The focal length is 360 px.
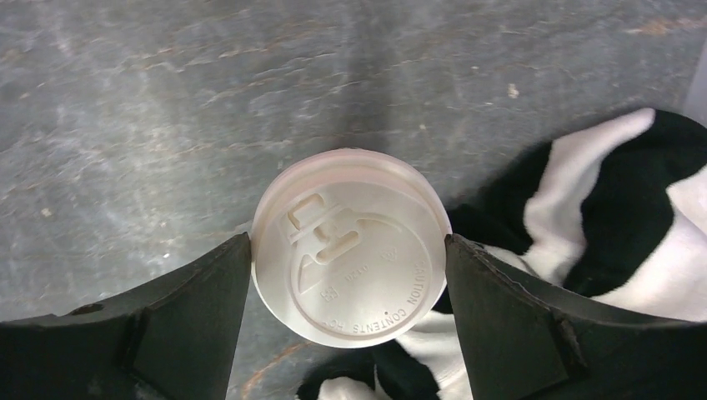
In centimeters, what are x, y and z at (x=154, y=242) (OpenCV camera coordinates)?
(-14.0, 3.0, 25.5)

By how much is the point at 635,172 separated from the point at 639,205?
0.03 m

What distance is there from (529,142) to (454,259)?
18.3cm

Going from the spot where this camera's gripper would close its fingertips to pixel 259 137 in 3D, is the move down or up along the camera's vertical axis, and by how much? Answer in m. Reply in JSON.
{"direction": "up", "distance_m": 0.060}

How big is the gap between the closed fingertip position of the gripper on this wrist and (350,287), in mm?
19

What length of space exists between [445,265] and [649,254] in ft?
0.54

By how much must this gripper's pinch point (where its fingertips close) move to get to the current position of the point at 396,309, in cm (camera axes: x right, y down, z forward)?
(2.0, 2.9, 0.2)

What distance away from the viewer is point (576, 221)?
24.9cm

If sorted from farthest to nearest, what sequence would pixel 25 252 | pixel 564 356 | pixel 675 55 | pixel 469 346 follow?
pixel 675 55
pixel 25 252
pixel 469 346
pixel 564 356

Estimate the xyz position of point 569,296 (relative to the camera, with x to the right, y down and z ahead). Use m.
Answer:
(0.051, 0.022, 0.083)

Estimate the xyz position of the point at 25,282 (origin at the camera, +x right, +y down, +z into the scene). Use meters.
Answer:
(-0.228, 0.057, 0.250)

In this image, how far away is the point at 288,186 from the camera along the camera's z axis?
14.0 centimetres

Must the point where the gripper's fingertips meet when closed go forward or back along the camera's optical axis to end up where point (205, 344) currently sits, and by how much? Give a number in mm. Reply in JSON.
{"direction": "back", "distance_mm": 51}

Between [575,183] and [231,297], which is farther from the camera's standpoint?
[575,183]

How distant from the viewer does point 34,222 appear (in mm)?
239

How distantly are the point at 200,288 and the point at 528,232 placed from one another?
210 mm

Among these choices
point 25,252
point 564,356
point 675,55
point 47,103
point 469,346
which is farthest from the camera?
point 675,55

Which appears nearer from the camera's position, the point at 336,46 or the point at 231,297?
the point at 231,297

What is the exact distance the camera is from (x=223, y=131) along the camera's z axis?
23.9cm

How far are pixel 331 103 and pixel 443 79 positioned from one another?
0.261 feet

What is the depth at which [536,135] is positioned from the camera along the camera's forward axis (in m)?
0.27

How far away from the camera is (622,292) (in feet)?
0.74

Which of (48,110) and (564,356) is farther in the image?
(48,110)

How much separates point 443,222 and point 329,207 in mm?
46

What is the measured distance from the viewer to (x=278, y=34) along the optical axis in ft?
0.74

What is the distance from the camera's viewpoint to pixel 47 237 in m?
0.24

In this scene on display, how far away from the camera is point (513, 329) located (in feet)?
0.28
